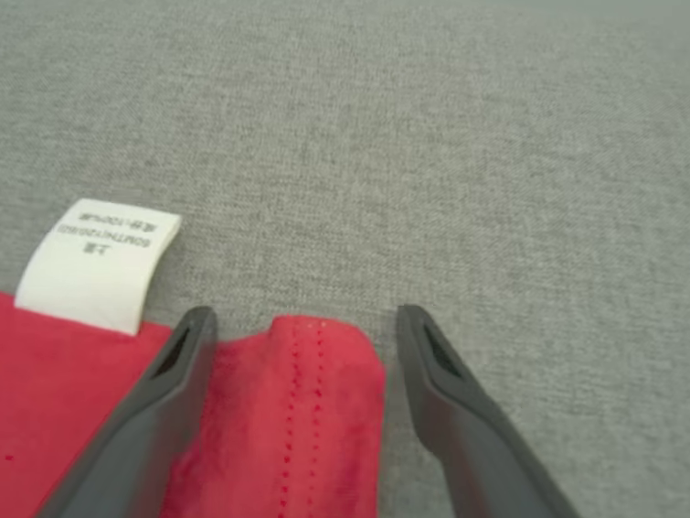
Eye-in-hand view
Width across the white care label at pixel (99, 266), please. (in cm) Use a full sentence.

The width of the white care label at pixel (99, 266) is 2.7 centimetres.

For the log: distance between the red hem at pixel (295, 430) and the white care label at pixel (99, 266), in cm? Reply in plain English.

Straight-line distance, the red hem at pixel (295, 430) to the white care label at pixel (99, 266): 5.4 centimetres.

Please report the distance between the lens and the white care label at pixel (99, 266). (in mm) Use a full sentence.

Looking through the camera, the white care label at pixel (99, 266) is about 97 millimetres away.

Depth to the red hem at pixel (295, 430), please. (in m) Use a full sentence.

In this image, the depth of the red hem at pixel (295, 430) is roughly 0.086 metres.

